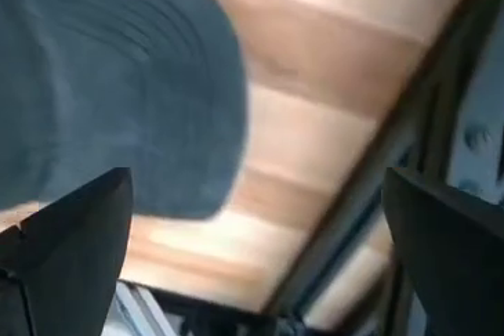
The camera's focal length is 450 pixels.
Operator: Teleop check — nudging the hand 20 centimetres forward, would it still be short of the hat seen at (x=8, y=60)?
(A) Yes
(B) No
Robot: B
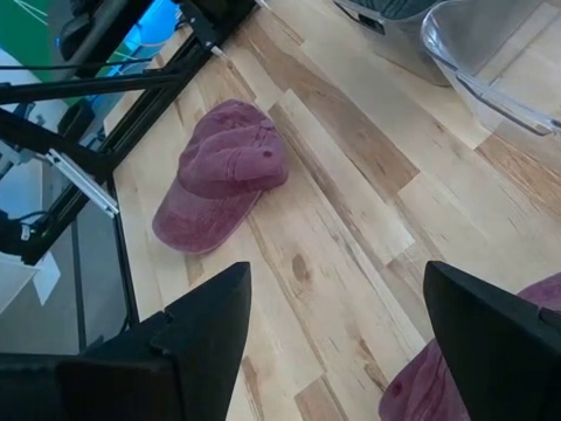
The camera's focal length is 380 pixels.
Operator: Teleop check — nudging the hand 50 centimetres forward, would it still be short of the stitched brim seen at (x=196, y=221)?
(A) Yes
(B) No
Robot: B
